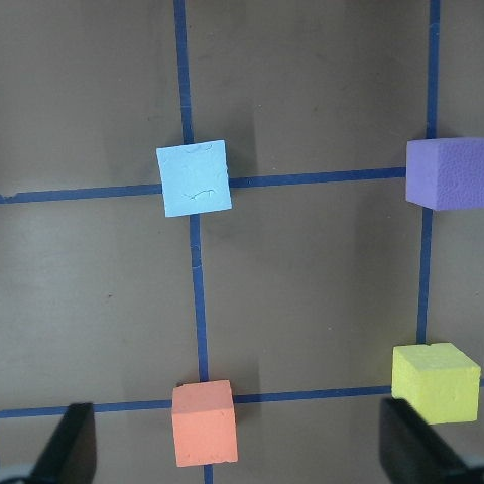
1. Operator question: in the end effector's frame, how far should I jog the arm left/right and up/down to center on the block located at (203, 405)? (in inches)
left: 0.4 and down: 5.3
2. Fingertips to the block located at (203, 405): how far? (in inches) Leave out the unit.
12.6
